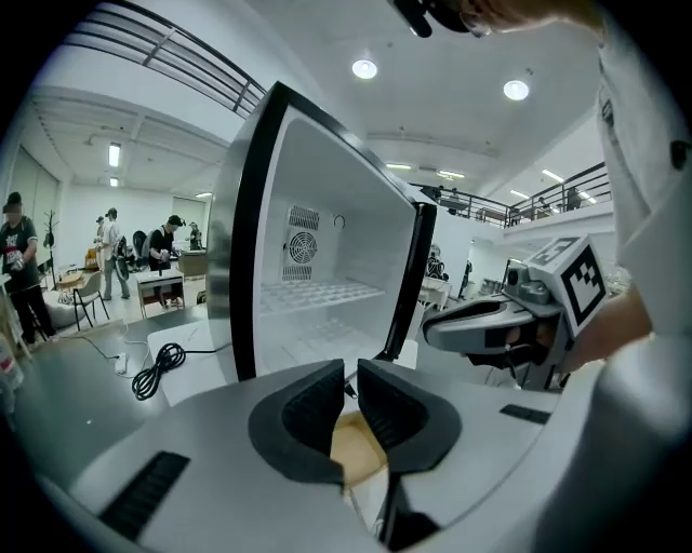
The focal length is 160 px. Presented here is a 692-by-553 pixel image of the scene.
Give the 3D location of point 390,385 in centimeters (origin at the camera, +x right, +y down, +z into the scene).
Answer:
(2.0, 5.2, 7.1)

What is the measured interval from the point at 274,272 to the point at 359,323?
30.5 cm

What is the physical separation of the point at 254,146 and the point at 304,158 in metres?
0.120

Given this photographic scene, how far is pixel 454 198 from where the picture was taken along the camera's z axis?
4439mm

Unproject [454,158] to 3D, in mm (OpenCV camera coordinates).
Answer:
(3475, -4000, 4107)

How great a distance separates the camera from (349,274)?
1.748 ft

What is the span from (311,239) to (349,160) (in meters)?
0.240

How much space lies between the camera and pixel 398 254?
430mm

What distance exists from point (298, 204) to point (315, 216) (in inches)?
2.27

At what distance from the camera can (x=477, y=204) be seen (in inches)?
168.01

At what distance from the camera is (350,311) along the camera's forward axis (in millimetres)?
536

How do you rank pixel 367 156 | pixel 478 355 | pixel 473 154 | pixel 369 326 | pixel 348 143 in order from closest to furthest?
pixel 478 355, pixel 348 143, pixel 367 156, pixel 369 326, pixel 473 154

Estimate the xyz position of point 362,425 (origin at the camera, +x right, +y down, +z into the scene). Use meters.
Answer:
(0.026, 0.285, 0.254)

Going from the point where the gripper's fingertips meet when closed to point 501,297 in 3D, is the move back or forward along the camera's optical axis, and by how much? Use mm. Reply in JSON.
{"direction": "forward", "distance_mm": 44}

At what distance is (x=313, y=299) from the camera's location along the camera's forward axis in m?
0.290

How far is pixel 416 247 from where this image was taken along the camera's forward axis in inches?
16.56

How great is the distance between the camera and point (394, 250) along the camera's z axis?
0.435 metres

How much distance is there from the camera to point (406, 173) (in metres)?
5.216

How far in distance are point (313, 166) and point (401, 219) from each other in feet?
0.900

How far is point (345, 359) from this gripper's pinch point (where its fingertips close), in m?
0.318

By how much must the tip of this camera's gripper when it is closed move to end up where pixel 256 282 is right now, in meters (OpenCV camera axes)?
(-0.095, -0.050, 0.032)

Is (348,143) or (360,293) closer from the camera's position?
(348,143)

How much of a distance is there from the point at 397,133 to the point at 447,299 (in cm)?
514.1

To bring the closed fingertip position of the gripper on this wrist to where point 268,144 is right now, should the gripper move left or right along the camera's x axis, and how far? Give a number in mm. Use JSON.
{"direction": "left", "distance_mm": 78}

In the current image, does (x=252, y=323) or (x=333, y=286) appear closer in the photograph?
(x=252, y=323)

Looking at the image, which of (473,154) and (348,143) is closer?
(348,143)

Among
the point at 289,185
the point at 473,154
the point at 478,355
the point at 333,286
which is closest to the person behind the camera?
the point at 478,355
